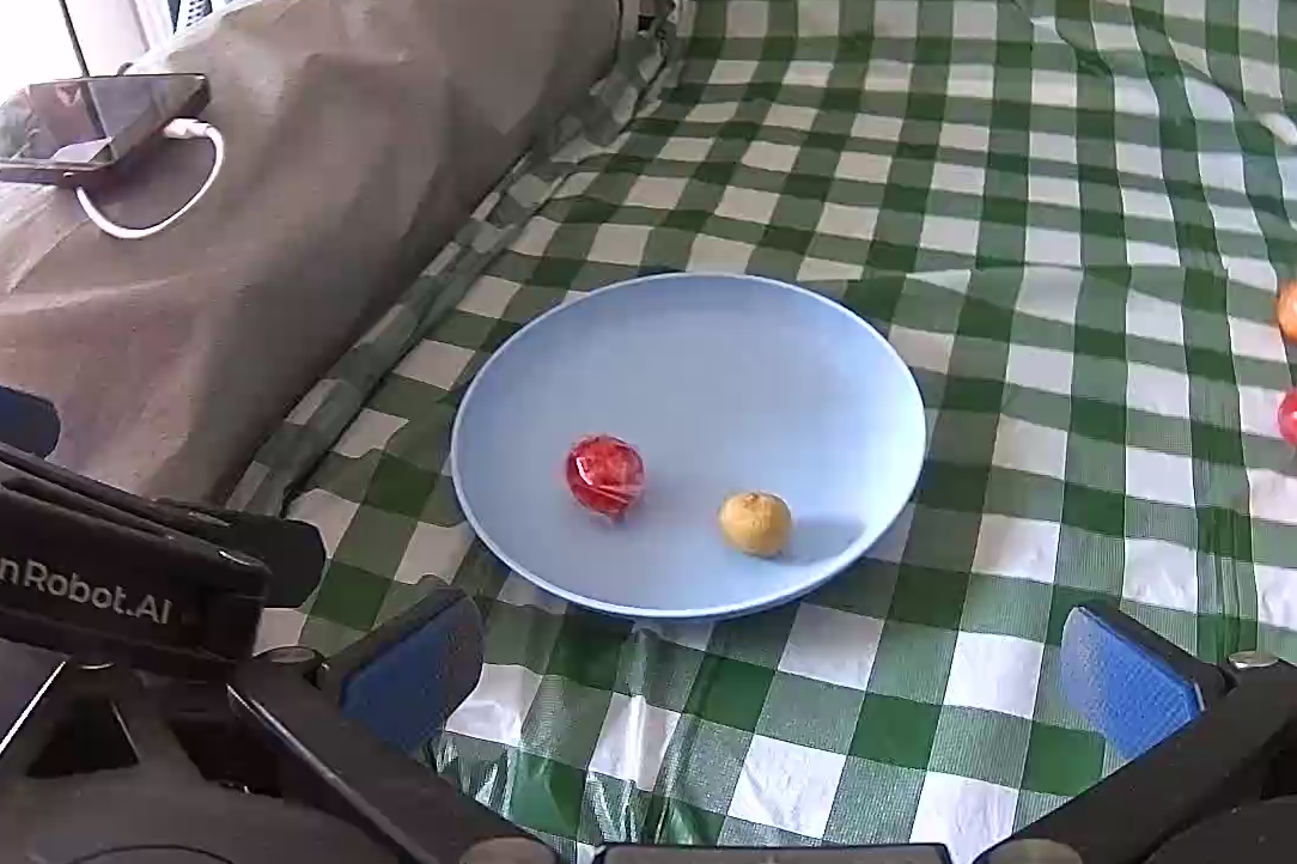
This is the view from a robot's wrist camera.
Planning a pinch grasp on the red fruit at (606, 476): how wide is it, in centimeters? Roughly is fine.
3 centimeters.
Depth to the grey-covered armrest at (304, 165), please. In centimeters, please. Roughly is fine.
37 centimeters.
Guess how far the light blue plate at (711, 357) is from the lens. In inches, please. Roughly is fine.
17 inches.
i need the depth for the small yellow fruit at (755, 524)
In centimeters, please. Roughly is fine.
33 centimeters.
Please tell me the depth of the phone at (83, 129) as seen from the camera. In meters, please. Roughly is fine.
0.30 meters.
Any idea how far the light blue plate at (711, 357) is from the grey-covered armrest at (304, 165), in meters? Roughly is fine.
0.22 meters.
